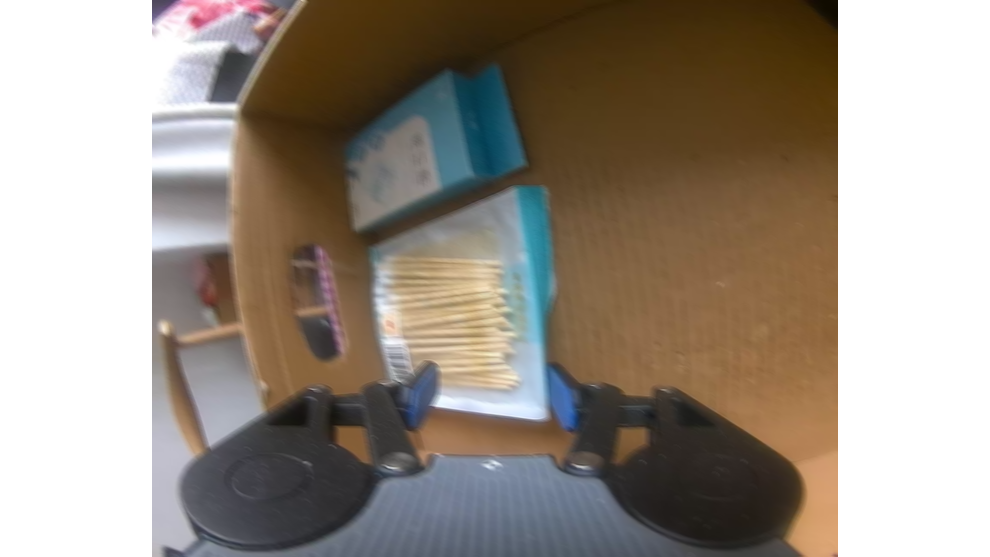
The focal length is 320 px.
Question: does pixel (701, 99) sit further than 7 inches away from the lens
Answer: No.

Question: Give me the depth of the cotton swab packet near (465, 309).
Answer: I'd estimate 6.7 inches.

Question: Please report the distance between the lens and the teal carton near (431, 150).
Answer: Looks like 6.0 inches.

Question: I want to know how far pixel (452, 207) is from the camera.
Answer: 6.8 inches or so.

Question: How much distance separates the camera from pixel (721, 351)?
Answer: About 4.3 inches.

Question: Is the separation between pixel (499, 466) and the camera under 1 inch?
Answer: No.

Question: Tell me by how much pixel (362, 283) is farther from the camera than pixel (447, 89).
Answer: 3.0 inches farther.

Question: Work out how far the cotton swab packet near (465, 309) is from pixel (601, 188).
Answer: Close to 3.6 inches.

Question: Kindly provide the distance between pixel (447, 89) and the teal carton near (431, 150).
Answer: About 1.4 inches.

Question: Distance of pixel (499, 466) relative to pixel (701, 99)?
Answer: I'd say 5.9 inches.

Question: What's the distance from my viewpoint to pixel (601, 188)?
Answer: I'd say 5.0 inches.

